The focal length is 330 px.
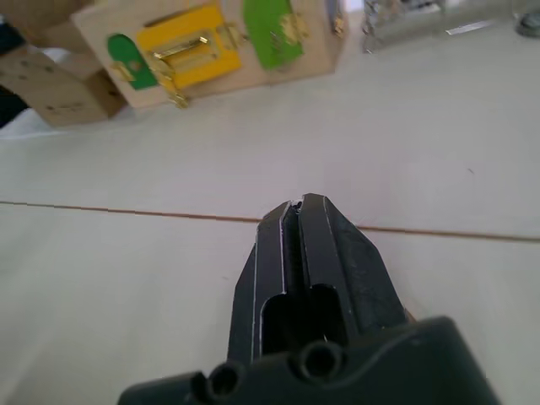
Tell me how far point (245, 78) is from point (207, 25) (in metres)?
0.063

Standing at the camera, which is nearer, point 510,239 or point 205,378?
point 205,378

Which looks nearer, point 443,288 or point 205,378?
point 205,378

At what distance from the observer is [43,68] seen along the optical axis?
0.431m

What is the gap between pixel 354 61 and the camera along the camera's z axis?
0.327 m

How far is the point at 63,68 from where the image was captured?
1.407 ft

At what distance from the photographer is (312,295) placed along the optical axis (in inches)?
2.48

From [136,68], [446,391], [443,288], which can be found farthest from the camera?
[136,68]

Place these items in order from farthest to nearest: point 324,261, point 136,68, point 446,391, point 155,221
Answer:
point 136,68 → point 155,221 → point 324,261 → point 446,391

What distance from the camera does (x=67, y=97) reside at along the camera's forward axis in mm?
460

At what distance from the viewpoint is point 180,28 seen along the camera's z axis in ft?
1.098

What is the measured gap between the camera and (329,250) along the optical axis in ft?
0.219

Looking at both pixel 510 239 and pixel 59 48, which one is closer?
pixel 510 239

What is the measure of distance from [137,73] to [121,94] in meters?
0.086

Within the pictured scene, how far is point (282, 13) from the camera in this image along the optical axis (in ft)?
0.968

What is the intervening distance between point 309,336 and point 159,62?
0.375 metres

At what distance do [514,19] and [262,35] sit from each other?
0.216 metres

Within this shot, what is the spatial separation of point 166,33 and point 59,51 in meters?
0.191

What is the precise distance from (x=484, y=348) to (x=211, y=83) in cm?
35.0

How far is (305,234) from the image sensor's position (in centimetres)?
7.4

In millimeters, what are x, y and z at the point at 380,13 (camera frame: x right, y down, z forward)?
(103, -174, 302)

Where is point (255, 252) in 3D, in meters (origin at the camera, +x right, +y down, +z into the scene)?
(-0.003, 0.012, 0.075)

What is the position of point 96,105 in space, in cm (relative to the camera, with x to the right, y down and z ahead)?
(-23.9, -13.2, 45.1)
